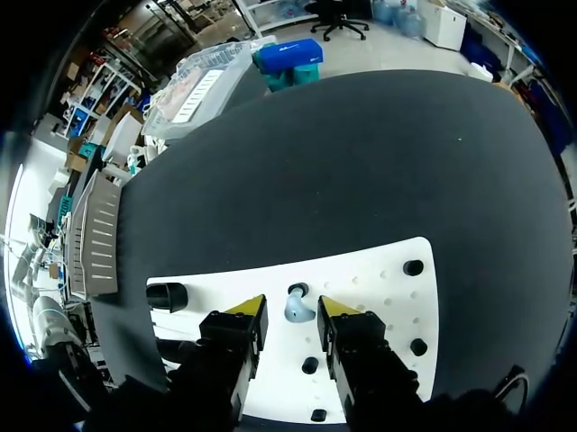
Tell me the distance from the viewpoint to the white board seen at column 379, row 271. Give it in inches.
Approximately 4.6 inches.
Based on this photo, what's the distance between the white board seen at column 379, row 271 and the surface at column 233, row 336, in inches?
Approximately 3.9 inches.
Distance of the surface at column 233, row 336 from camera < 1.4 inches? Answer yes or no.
No.
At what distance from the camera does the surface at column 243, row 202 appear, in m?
Approximately 0.167 metres.
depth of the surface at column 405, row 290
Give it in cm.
Approximately 11.0 centimetres.
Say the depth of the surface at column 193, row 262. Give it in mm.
Approximately 172 millimetres.
